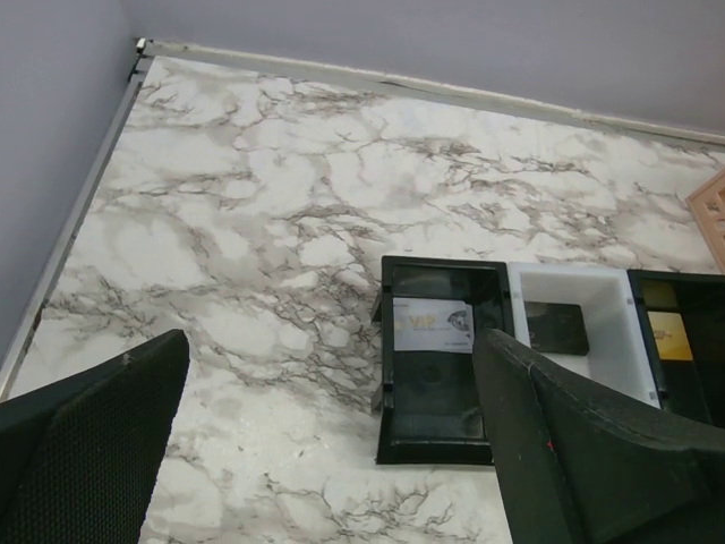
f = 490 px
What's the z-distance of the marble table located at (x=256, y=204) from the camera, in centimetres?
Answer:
55.7 cm
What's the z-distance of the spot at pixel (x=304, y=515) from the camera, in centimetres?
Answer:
42.6 cm
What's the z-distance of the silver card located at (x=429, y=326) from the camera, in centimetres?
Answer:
50.9 cm
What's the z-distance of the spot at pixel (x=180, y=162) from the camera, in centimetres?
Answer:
57.0 cm
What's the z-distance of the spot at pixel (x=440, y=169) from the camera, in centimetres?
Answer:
60.7 cm
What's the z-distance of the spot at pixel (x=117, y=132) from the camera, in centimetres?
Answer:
58.8 cm
